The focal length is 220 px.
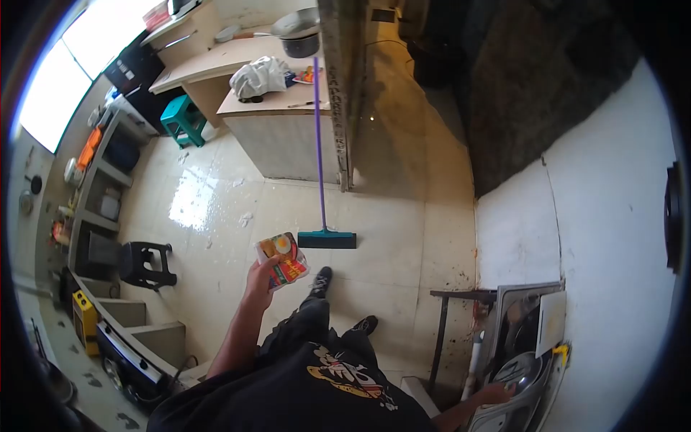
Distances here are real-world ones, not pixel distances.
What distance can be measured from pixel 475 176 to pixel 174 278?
2.562m

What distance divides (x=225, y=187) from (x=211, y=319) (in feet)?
3.479

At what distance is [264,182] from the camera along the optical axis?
1.598 m

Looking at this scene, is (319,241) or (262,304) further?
(319,241)

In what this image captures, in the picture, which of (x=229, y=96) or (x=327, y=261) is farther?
(x=327, y=261)

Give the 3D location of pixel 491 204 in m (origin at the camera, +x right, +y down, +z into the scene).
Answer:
(0.938, -0.088, 1.203)

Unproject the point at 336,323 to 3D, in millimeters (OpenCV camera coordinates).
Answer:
(-58, 652, 1265)

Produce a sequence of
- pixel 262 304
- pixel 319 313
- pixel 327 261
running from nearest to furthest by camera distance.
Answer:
pixel 262 304 → pixel 319 313 → pixel 327 261

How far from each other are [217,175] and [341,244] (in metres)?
1.199

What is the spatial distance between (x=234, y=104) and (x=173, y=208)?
52.38 inches

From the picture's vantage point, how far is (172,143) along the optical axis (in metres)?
1.663

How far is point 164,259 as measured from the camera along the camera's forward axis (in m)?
1.388

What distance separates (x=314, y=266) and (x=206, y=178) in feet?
4.103

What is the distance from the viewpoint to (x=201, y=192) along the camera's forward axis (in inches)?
62.69

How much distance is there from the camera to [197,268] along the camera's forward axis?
4.715 feet

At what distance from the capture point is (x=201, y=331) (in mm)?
1311

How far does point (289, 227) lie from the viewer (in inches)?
59.13

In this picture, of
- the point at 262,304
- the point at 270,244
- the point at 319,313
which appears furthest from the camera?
the point at 319,313

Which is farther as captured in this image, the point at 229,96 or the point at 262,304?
the point at 229,96

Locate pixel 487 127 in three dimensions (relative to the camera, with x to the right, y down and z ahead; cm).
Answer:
(101.4, -65.1, 124.9)

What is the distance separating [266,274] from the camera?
0.428m

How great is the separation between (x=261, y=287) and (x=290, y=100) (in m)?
0.809

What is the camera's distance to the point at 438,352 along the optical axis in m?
1.011
